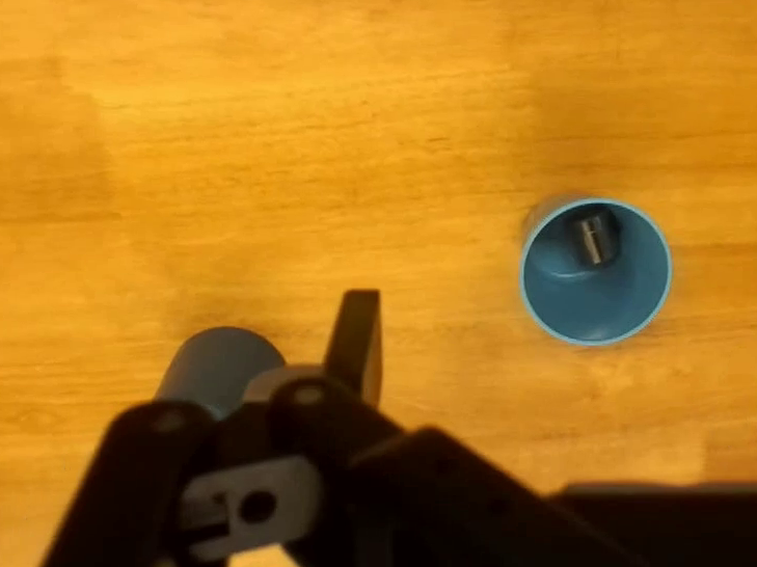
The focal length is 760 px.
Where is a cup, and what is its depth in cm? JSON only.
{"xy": [593, 307], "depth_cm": 43.2}
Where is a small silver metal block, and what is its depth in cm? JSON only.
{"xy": [597, 237], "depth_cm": 44.9}
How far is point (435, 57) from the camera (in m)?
0.44
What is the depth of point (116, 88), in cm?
44.3
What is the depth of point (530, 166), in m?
0.45
